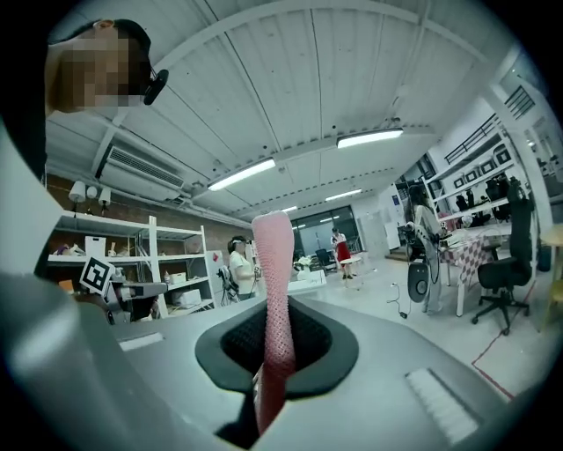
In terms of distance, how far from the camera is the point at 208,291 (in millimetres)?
2210

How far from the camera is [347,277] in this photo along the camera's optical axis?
10.765 ft

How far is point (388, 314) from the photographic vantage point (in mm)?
1333

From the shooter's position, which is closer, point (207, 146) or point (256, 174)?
point (207, 146)

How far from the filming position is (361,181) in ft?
11.716

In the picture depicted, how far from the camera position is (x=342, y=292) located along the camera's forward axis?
264.3 centimetres

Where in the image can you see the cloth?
(274, 291)

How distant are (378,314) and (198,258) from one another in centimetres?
322.2

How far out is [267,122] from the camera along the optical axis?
151.8 centimetres

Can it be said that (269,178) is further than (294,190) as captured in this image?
No

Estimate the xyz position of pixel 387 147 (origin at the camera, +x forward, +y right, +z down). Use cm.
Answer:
(226.3, 242.9, -185.0)

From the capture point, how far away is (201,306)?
1.831m

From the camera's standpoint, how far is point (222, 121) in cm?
132.5

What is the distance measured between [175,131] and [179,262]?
7.507ft

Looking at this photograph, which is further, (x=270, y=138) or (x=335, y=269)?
(x=335, y=269)

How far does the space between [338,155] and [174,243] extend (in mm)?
3871

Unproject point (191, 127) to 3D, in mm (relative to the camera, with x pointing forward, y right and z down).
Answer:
(1247, -1128, -1282)

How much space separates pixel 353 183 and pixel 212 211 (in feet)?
13.322
